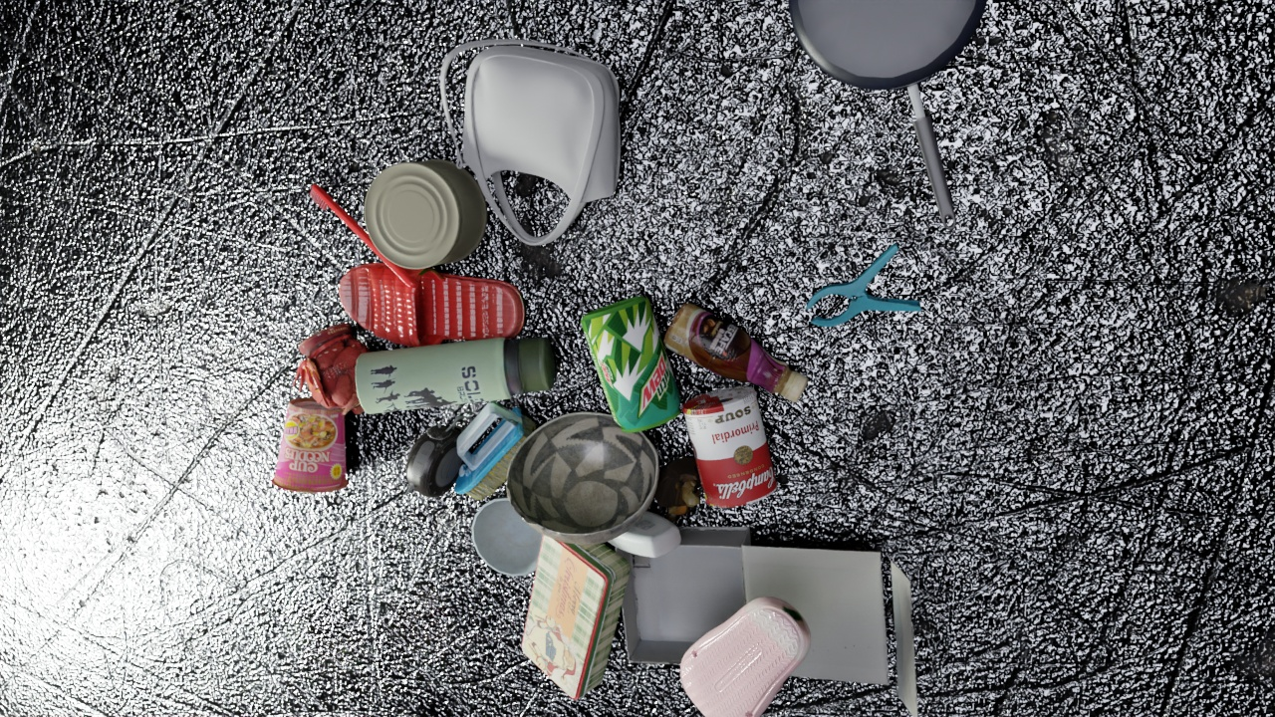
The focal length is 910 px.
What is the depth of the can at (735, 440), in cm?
105.1
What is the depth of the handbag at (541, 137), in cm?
105.7
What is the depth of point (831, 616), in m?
1.029
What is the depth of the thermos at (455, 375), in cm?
111.1
